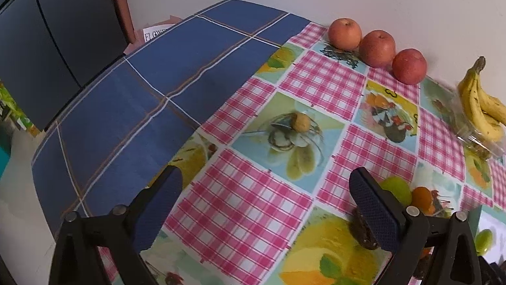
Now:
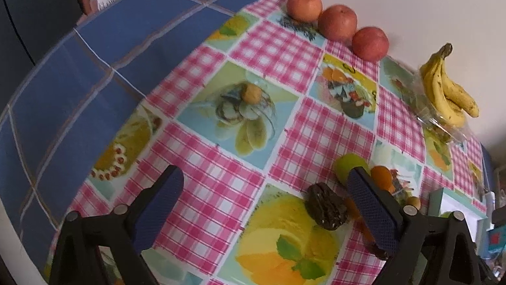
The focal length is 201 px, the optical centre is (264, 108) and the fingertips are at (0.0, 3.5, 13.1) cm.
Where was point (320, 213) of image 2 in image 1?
[362, 233]
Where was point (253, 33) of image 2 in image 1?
[299, 64]
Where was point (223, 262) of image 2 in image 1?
[267, 278]
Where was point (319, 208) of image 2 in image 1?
[362, 228]
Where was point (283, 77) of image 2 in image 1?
[329, 106]
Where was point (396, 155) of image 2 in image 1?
[437, 176]
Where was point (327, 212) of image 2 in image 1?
[369, 232]
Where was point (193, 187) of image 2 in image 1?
[245, 208]
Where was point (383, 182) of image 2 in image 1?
[422, 203]
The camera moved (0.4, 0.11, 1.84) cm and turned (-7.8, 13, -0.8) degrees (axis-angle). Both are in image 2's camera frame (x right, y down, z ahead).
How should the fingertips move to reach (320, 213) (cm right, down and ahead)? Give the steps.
In image 1: (362, 233)
Lens distortion: too large to triangulate
Estimated depth ≈ 17.3 cm
Right of the camera ≈ 5.5 cm
Down from the camera ≈ 10.3 cm
Offset = (right, down, depth) - fingertips = (5.5, 10.3, 17.3) - (0.0, 3.5, 13.1) = (5.5, 6.8, 4.2) cm
Would the fingertips close on that exact spot? no
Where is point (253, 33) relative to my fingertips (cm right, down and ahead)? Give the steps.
In image 1: (299, 64)
Lens distortion: small
Corrected for the turn = (299, 64) rotated by (7.8, -13, 0.8) degrees = (254, 35)
Shift in y = 35 - 33 = 2 px, too small to triangulate
Estimated depth ≈ 31.4 cm
Right of the camera ≈ -1.7 cm
Down from the camera ≈ -12.1 cm
Offset = (right, down, depth) - fingertips = (-1.7, -12.1, 31.4) - (0.0, 3.5, 13.1) = (-1.7, -15.6, 18.3) cm
Would the fingertips close on that exact spot? no
